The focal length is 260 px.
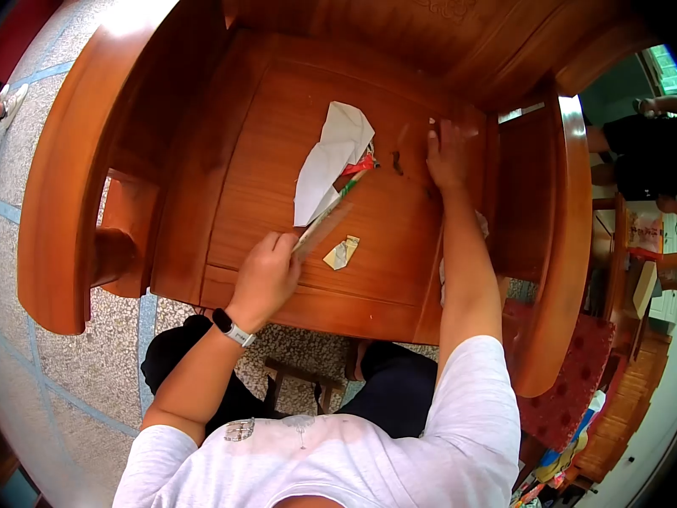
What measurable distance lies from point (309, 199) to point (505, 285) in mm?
439

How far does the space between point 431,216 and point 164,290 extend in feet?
1.587

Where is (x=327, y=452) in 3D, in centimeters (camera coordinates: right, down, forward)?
(-0.7, 19.2, 20.0)

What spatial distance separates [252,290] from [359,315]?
0.196 metres

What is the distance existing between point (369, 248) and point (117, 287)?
1.411 feet

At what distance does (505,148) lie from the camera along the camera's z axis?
1.409 feet

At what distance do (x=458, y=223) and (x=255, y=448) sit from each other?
0.403 metres

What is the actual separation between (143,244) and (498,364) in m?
0.496

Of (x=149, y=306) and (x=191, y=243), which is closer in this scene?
(x=191, y=243)

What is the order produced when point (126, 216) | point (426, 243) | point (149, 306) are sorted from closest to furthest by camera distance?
point (126, 216) < point (426, 243) < point (149, 306)

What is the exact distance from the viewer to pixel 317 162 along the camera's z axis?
387mm

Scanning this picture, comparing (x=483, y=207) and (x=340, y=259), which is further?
(x=483, y=207)

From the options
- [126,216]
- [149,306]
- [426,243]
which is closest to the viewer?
[126,216]

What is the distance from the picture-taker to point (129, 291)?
318 millimetres

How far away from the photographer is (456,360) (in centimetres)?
24.4

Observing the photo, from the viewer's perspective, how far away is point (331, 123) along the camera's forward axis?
1.273 ft

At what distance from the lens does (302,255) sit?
0.403m

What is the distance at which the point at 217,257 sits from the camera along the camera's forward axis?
375mm

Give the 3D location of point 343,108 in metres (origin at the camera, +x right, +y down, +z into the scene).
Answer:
(0.010, -0.243, 0.387)

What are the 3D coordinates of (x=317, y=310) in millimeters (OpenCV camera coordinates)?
(-33, 93, 422)

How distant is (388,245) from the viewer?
1.431 ft

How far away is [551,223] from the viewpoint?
30.4 centimetres
